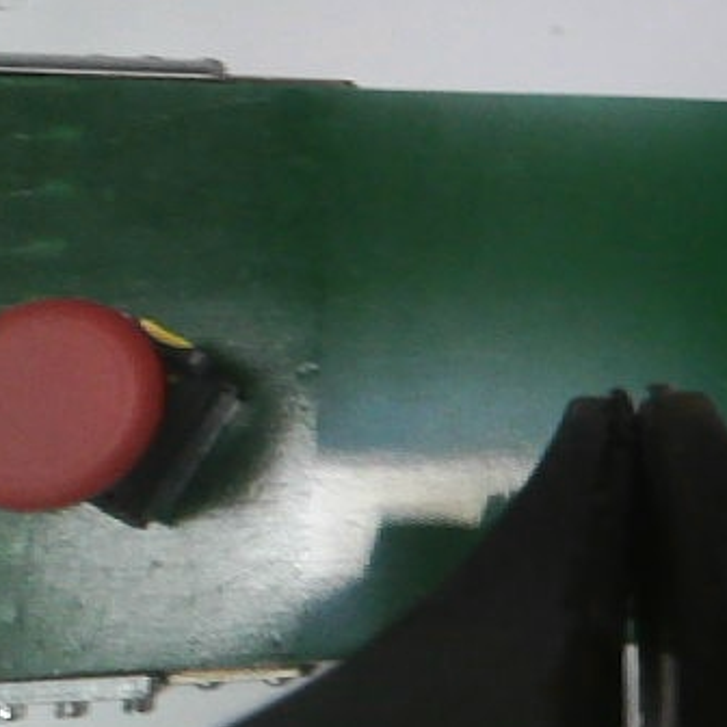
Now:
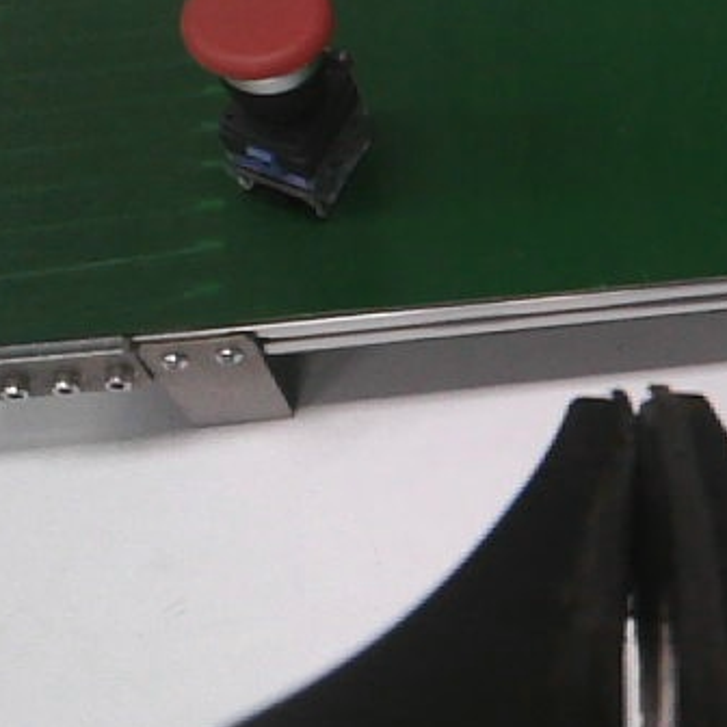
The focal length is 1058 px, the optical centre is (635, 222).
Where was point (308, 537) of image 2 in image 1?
out of view
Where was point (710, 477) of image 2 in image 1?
on the gripper
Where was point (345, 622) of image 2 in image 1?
out of view
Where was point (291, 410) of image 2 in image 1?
hidden
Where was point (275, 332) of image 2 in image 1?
hidden
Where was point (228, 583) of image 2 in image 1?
out of view
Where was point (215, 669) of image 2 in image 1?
out of view
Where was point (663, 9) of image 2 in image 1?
out of view
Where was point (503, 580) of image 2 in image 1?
on the gripper
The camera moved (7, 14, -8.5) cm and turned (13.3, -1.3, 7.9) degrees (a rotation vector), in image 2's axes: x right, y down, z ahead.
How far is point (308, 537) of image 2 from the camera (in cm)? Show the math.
Match in image 1: out of view, so can't triangulate
Estimated depth ≈ 35.4 cm
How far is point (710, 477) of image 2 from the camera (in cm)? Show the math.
Match in image 1: it moves with the camera, so can't triangulate
Estimated depth ≈ 9.8 cm
